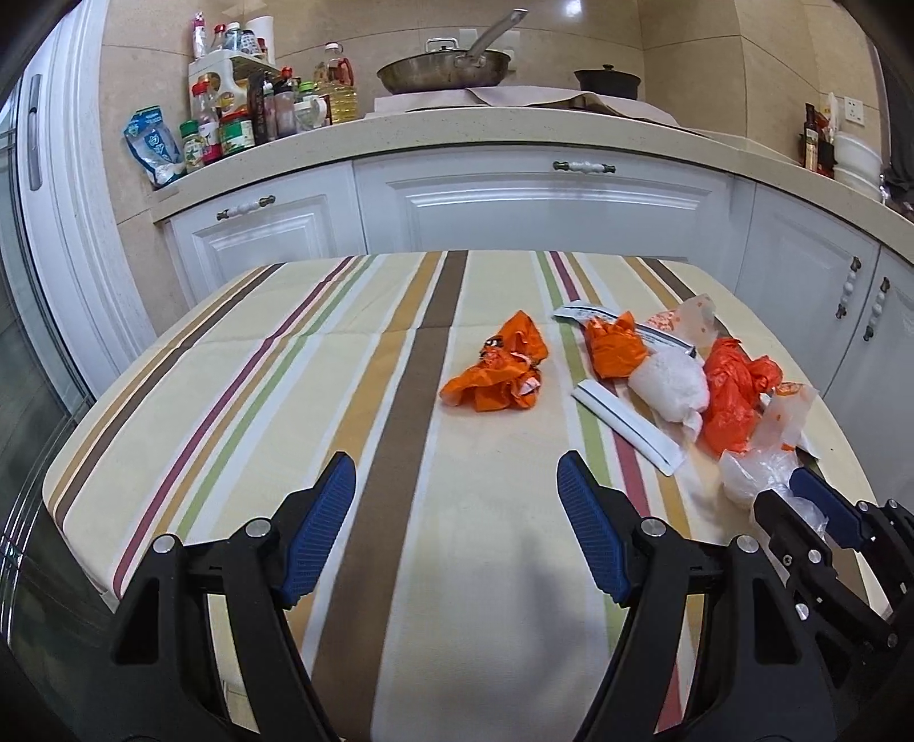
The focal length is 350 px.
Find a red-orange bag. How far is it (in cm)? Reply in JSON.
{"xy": [502, 379], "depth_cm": 20.7}
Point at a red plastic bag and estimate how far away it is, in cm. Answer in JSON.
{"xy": [737, 379], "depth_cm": 17.4}
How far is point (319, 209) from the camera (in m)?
0.521
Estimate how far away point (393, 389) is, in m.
0.255
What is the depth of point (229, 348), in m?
0.324
